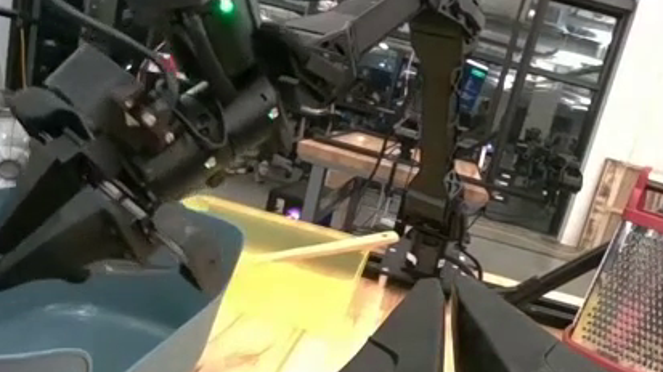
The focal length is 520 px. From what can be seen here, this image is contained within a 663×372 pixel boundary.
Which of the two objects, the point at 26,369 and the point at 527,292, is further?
the point at 527,292

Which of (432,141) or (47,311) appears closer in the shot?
(47,311)

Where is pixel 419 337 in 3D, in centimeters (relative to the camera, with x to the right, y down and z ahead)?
(1.3, 2.2, 7.4)

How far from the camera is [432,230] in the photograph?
0.775 m

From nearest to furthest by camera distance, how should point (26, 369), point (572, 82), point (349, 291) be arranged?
point (26, 369), point (349, 291), point (572, 82)

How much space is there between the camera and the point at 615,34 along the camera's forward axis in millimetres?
4159

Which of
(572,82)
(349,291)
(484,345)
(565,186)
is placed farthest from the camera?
(572,82)

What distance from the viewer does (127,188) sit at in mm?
327

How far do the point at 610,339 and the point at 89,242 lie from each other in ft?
1.999

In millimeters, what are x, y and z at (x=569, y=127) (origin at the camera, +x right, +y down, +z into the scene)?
(2091, -522, 4357)

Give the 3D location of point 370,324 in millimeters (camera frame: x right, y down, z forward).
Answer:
(47, 166, 614)

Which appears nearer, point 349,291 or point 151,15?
point 151,15

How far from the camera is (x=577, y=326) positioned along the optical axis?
650 millimetres

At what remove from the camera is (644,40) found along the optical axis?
12.815 feet

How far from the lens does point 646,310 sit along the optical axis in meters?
0.604

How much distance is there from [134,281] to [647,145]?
14.490 ft

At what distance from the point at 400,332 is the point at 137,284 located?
481mm

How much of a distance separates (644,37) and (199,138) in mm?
4555

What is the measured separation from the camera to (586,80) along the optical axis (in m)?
4.281

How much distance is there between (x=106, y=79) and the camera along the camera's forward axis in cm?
32.5

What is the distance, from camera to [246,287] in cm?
65.2

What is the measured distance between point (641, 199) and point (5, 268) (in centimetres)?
65.3

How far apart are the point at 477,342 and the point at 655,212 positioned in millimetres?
653
